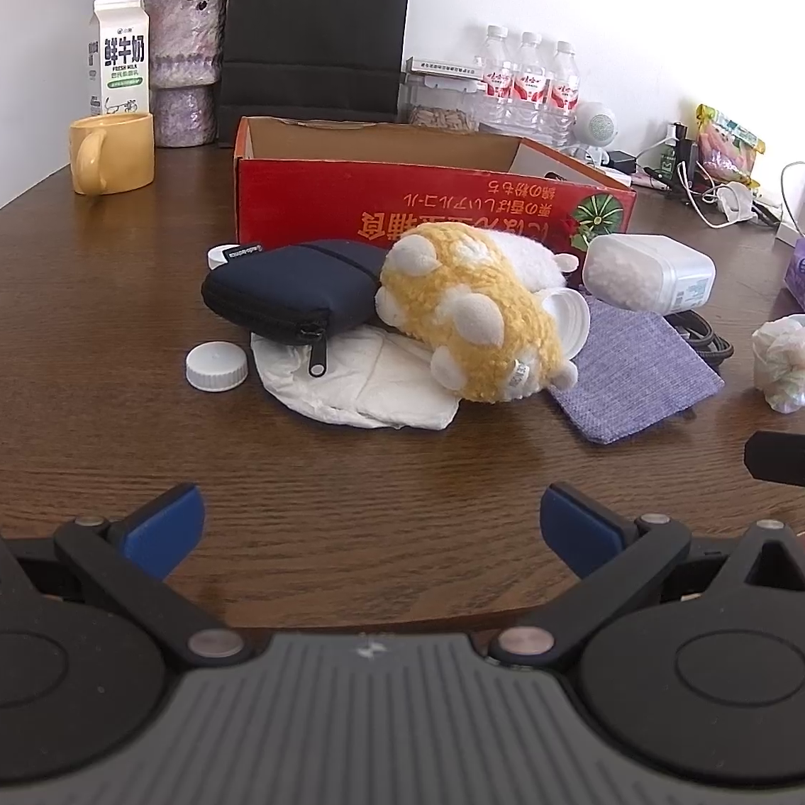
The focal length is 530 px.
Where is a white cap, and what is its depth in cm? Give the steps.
Location: (216, 366)
Opposite edges: (185, 367), (247, 367)
Size in the image = 247 - 185 = 62 px
Actual size ≈ 2.9 cm
Distance from the camera = focal length · actual size / size in the image = 530 · 2.9 / 62 = 24.8 cm
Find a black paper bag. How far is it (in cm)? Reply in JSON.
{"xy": [318, 10], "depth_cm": 61.6}
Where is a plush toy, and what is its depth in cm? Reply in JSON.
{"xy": [488, 298], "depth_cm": 21.1}
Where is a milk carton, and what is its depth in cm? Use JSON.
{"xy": [118, 49], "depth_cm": 55.3}
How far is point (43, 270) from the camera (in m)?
0.330
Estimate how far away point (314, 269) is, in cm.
25.4
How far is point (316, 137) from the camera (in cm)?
53.3
